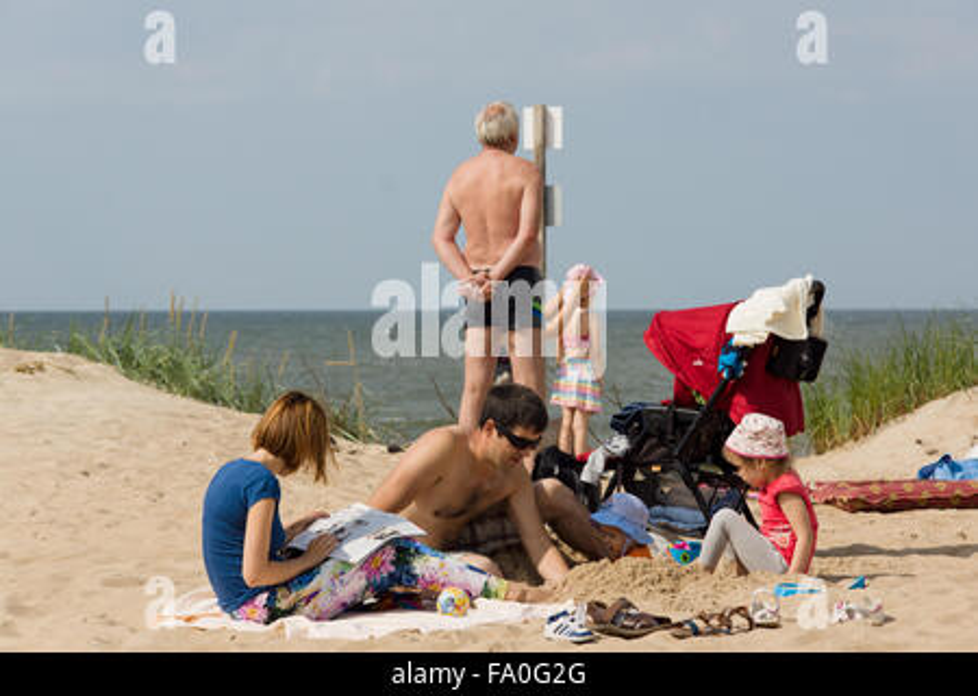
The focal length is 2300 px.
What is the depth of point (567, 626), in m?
8.656
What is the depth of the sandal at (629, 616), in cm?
888.3
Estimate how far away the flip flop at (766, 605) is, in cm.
878.9
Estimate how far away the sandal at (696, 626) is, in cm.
873.4
